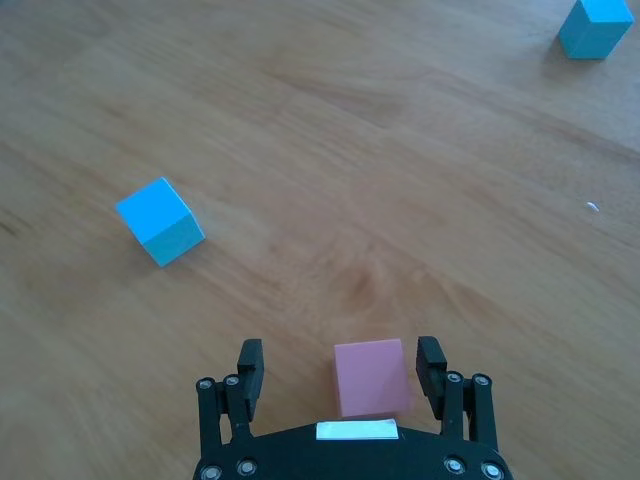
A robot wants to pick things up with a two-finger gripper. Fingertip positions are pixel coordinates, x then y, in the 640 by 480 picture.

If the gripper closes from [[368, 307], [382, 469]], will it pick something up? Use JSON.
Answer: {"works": true}

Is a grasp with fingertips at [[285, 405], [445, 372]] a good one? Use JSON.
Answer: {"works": true}

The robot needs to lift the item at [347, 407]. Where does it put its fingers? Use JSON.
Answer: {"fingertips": [[311, 390], [419, 376]]}

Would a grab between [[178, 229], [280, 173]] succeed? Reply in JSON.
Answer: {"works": false, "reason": "finger_hits_object"}

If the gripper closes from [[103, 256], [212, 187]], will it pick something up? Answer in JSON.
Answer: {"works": true}

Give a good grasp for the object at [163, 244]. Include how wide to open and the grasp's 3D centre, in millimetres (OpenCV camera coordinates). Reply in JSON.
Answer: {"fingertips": [[126, 256], [206, 205]], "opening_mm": 53, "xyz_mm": [-85, -8, 226]}

